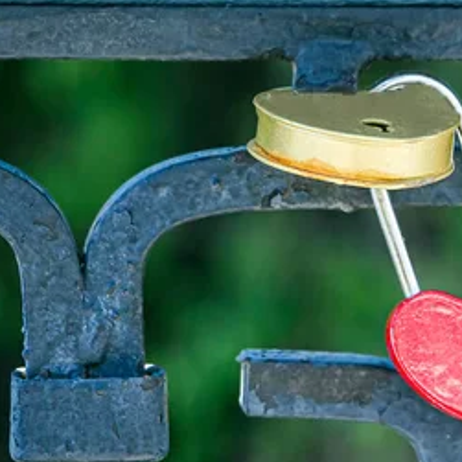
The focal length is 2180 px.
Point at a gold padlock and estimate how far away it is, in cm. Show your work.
Location: (358, 135)
Opposite edges: (256, 131), (453, 140)
Apparent size = √((453 − 256)² + (140 − 131)²) = 197 px
Actual size ≈ 4.8 cm
Depth = focal length × actual size / apparent size = 2180 × 4.8 / 197 = 53.1 cm
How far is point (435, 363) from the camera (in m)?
0.544
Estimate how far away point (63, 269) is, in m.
0.556
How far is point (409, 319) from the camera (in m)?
0.540
